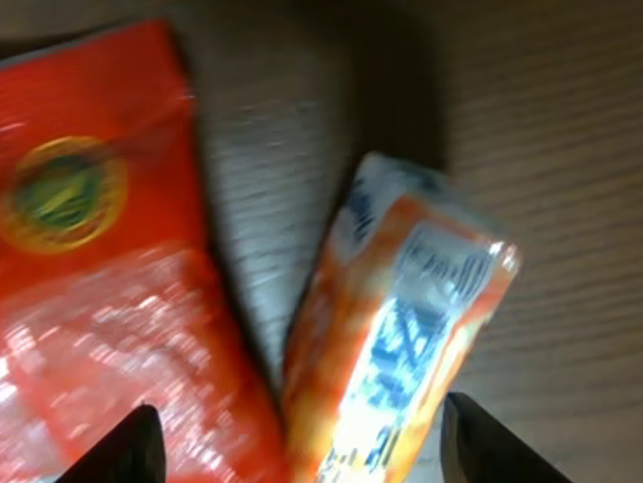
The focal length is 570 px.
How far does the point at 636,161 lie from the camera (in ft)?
0.532

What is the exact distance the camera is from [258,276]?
166 mm

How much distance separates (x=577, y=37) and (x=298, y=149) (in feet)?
0.255

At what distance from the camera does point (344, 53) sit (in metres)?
0.147

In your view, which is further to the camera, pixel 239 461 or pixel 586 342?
pixel 586 342

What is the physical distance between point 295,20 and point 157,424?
0.103 metres

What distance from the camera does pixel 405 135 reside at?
0.155 m

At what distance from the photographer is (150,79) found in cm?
13.7

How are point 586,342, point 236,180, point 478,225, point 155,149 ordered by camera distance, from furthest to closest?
point 586,342 > point 236,180 > point 155,149 > point 478,225

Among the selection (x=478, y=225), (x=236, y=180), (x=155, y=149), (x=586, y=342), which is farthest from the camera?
(x=586, y=342)

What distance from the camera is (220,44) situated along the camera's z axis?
143 millimetres

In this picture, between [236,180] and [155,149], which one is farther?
[236,180]

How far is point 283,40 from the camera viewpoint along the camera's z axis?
144 mm

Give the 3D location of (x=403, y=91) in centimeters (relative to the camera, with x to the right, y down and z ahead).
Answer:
(2.1, -4.0, 15.1)

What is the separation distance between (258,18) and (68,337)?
9.2 centimetres

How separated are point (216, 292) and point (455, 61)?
0.086m

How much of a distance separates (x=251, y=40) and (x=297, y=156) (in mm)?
32

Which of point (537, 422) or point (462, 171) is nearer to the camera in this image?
point (462, 171)

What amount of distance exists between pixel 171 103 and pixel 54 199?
0.036 meters

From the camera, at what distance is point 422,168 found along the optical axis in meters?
0.152

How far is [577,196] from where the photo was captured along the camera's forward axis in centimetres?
16.4

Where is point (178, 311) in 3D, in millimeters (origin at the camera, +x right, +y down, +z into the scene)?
(-35, 17, 138)

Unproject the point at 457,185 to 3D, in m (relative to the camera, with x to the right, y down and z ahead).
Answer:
(0.038, -0.016, 0.160)
